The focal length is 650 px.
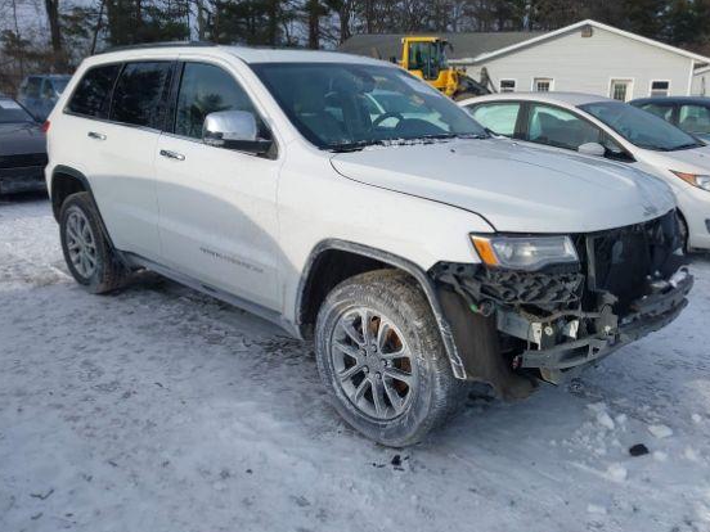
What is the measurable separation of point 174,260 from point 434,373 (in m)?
2.24

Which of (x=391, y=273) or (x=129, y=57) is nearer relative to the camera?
(x=391, y=273)

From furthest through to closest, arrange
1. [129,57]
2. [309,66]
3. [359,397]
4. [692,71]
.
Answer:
[692,71] > [129,57] > [309,66] > [359,397]

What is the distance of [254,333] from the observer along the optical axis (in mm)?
4743

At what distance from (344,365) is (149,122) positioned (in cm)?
233

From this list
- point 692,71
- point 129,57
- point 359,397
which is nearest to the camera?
point 359,397

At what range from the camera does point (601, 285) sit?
3.07 metres

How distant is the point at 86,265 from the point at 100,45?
35539 millimetres

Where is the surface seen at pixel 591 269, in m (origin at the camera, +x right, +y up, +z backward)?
(1.07, -0.01, -2.94)

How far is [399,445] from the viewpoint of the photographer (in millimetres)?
3231

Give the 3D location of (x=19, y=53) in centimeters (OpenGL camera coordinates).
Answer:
(-1698, 1079, -3332)

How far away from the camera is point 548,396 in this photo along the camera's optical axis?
12.7 feet

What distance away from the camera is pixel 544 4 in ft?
161

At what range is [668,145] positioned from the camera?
278 inches

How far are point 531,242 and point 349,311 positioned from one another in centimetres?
99

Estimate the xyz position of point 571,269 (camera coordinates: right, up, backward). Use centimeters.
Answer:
(95, -1, -284)

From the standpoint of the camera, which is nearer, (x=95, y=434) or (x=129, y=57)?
(x=95, y=434)

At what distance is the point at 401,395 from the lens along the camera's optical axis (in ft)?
10.9

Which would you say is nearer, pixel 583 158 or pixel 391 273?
pixel 391 273

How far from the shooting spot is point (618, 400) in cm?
382

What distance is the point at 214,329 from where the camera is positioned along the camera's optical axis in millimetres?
4814

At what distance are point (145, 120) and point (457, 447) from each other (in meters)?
3.07

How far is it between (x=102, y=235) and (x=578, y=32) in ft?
99.2
